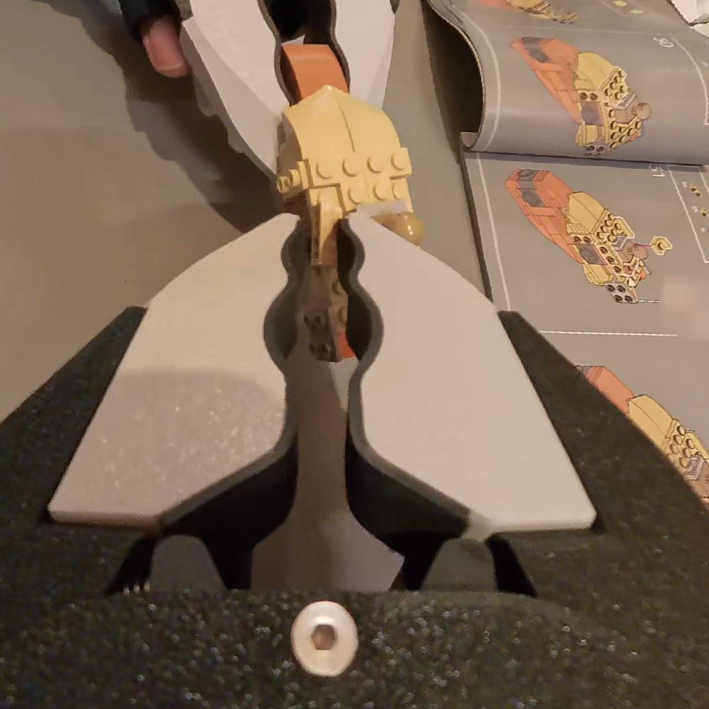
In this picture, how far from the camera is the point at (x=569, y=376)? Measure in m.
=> 0.087
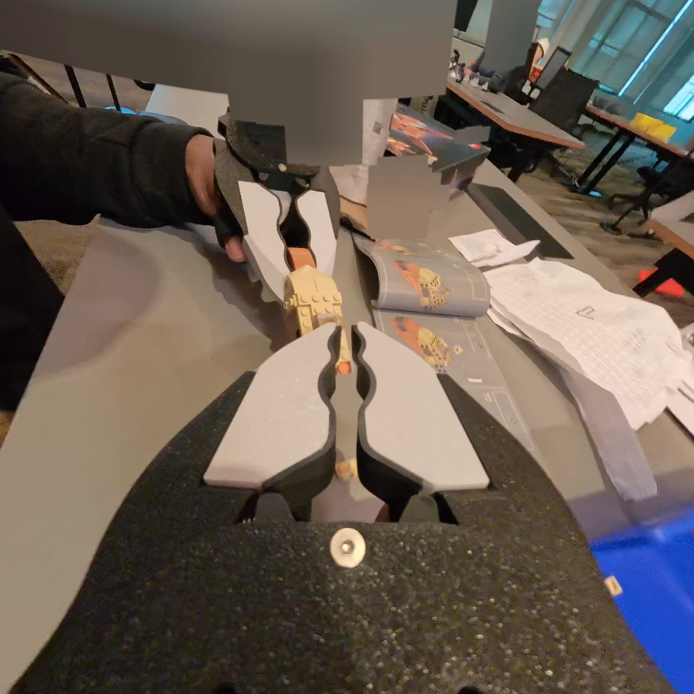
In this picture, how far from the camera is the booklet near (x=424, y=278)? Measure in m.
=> 0.299
